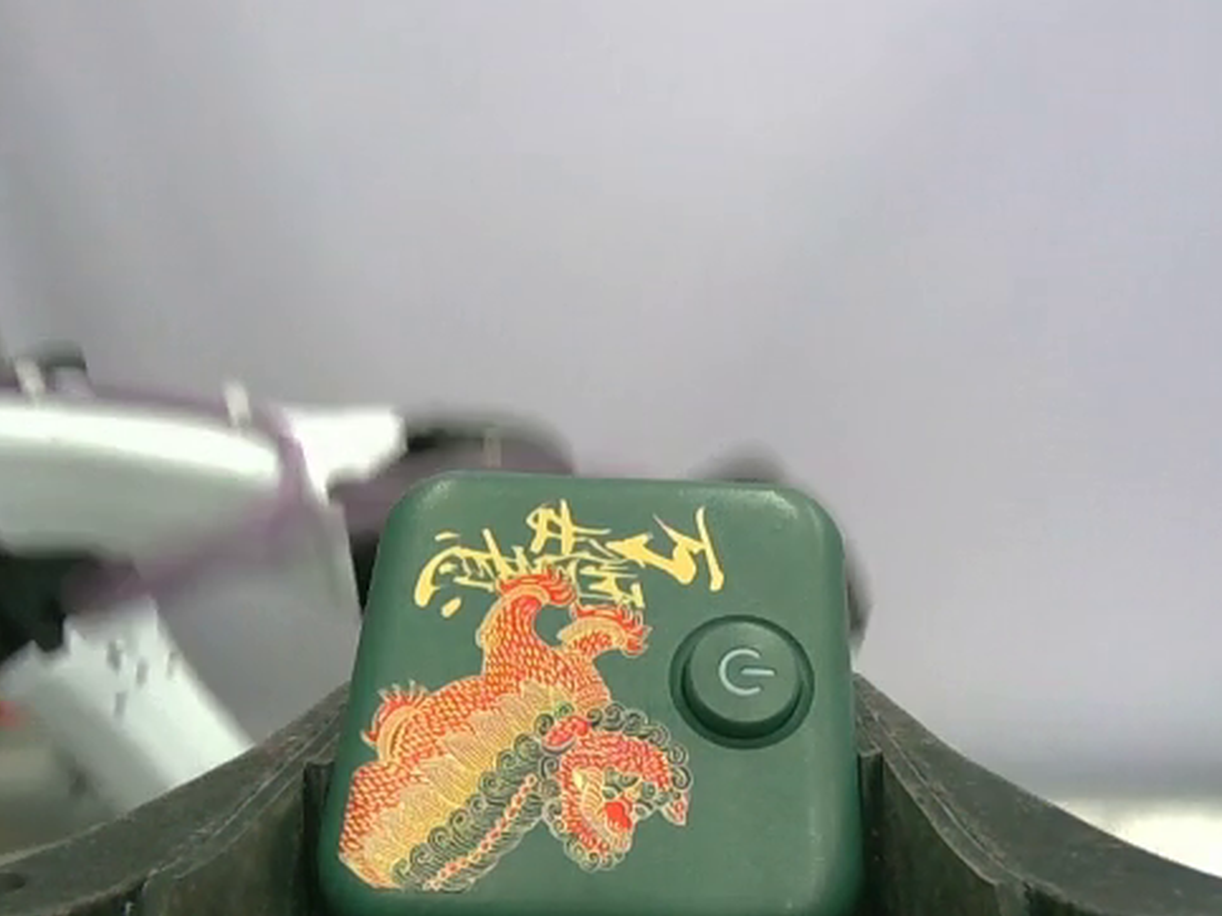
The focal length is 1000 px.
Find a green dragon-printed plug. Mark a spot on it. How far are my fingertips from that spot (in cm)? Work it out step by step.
Where the fingertips would meet: at (608, 696), depth ≈ 14.9 cm
Green dragon-printed plug: at (595, 805), depth ≈ 10.1 cm
Forward = object depth − fingertip depth = 10.1 − 14.9 = -4.8 cm
Right of the fingertips ≈ 0.1 cm
Down from the fingertips ≈ 0.5 cm
Total distance = √(forward² + right² + down²) = √((-4.8)² + 0.1² + 0.5²) = 4.8 cm
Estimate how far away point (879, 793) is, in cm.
10.3
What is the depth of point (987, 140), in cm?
61.2
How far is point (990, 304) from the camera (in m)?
0.67
